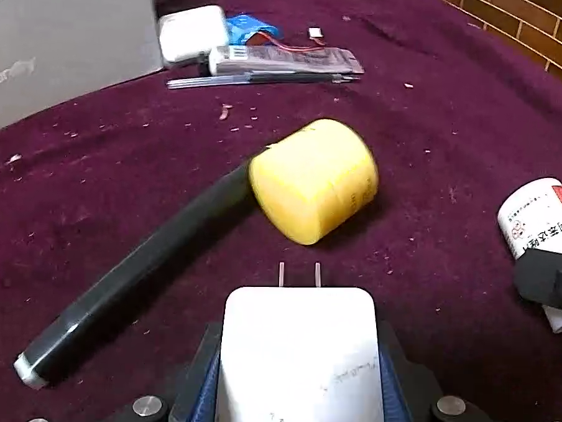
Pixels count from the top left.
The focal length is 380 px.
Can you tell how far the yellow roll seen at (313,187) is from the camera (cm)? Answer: About 13 cm from the camera.
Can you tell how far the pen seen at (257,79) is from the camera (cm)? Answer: 23 cm, roughly.
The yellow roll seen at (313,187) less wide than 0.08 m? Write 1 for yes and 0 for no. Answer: 1
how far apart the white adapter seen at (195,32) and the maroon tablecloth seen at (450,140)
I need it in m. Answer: 0.18 m
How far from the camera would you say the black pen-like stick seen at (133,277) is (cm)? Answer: Depth: 13 cm.
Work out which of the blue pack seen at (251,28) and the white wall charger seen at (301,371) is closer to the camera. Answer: Looks like the white wall charger.
